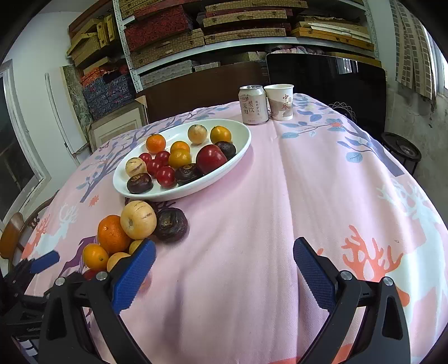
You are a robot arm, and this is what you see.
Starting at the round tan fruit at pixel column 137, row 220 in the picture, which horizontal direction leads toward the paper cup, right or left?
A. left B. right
B. right
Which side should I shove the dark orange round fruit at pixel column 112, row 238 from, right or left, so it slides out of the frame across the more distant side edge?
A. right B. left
B. left
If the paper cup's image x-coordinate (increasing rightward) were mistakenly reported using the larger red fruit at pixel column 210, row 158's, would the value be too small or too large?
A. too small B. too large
A. too small
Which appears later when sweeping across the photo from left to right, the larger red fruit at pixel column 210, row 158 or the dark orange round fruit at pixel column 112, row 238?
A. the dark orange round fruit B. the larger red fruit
B. the larger red fruit
